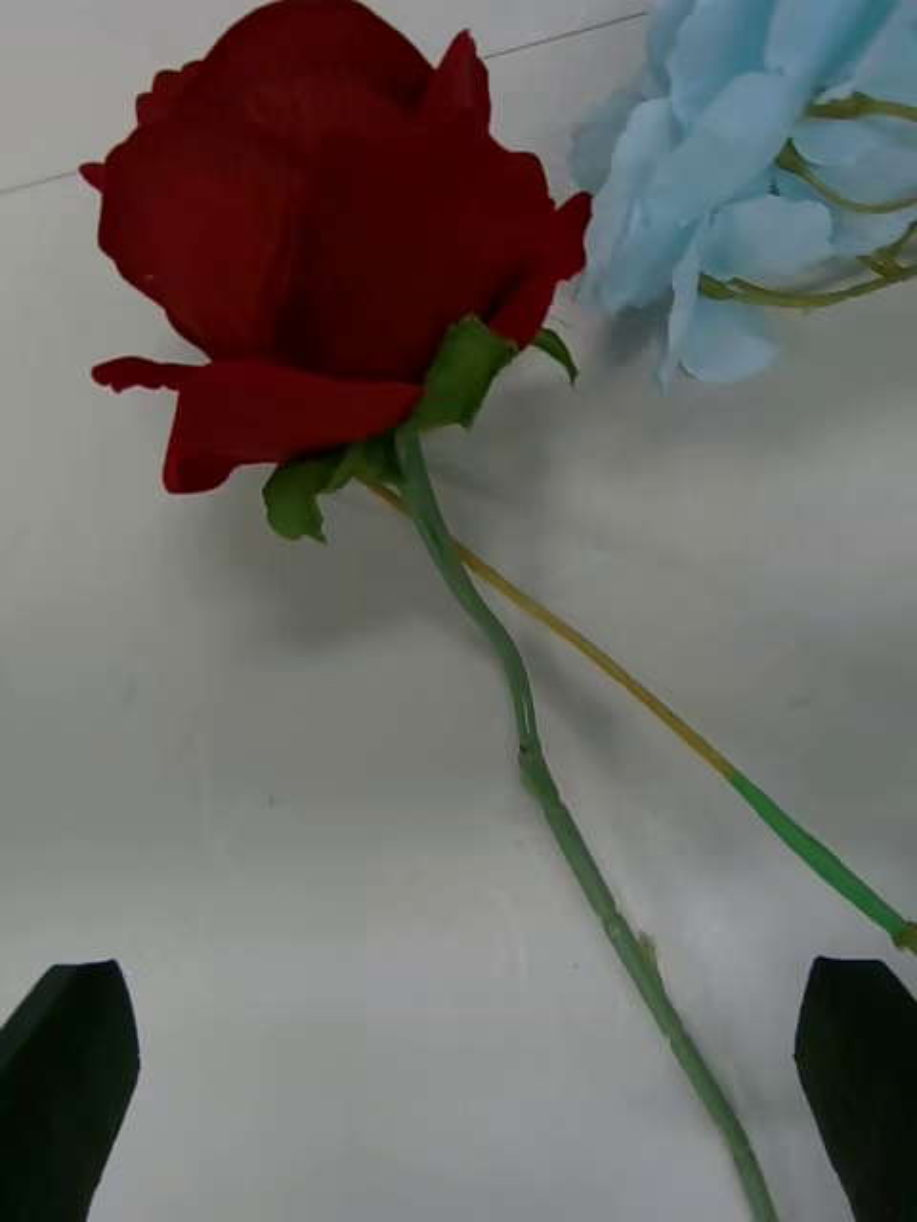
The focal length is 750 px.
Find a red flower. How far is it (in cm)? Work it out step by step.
Position in the image: (316, 210)
Edges: (193, 63), (415, 402)
Apparent size = √((415 − 193)² + (402 − 63)²) = 405 px
Physical size ≈ 5.7 cm
Distance = focal length × physical size ÷ apparent size = 750 × 5.7 ÷ 405 = 10.6 cm
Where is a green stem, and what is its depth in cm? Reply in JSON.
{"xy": [650, 990], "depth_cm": 17.4}
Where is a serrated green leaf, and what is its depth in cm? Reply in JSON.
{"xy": [469, 358], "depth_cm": 11.4}
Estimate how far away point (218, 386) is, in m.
0.112
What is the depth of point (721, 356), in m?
0.157
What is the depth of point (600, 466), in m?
0.169
